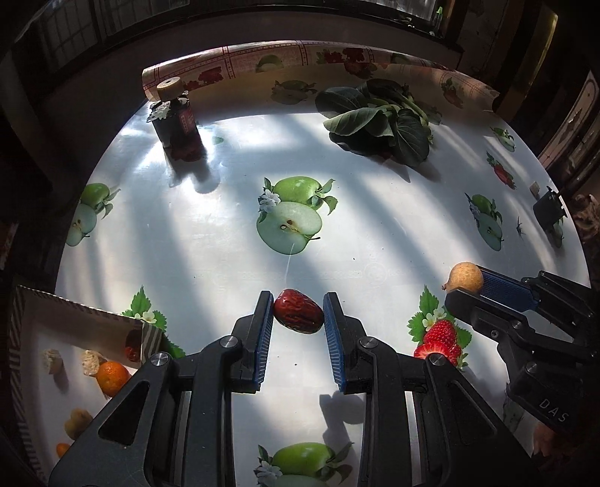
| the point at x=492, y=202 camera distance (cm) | 26 |
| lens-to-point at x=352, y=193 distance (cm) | 24 |
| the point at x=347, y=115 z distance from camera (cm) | 25 |
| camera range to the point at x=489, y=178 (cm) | 28 |
